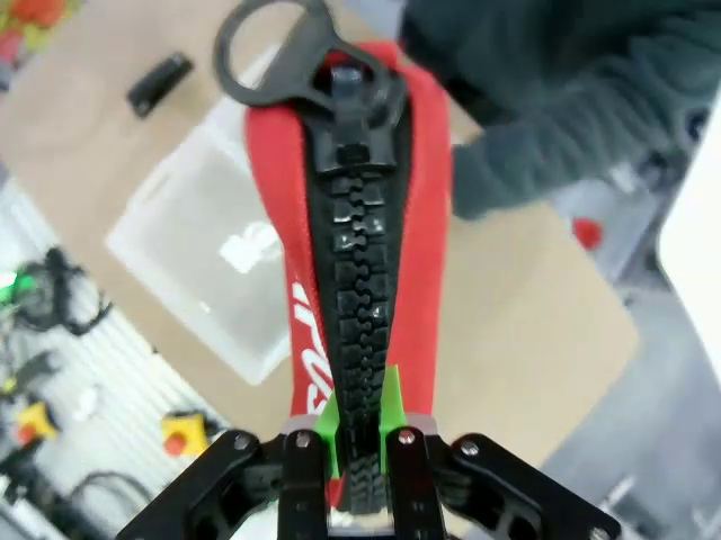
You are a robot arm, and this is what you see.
The pouch at [361, 225] vs the surface at [221, 179]: is the first one nearer the camera? (Y/N)
Y
The surface at [80, 371] is how far from the camera? Roughly is fine. Answer in a sentence.
By my estimate, the surface at [80, 371] is 68 centimeters from the camera.
What distance is the surface at [106, 55] from the camera at? Roughly is fine. Answer in a sentence.
From the lens, the surface at [106, 55] is about 52 centimeters away.
